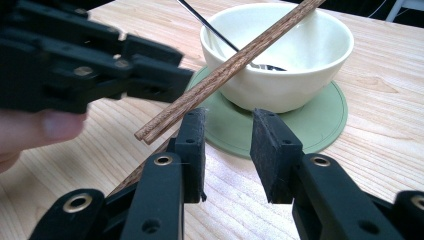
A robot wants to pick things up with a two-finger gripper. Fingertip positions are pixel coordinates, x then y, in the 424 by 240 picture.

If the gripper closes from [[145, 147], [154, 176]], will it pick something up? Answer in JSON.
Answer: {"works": true}

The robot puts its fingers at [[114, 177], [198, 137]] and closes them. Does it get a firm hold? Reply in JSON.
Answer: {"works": true}

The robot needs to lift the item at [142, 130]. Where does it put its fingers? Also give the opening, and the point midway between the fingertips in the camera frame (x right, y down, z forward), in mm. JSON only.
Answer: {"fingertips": [[127, 196], [189, 124]], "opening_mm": 60, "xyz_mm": [-31, 22, 136]}

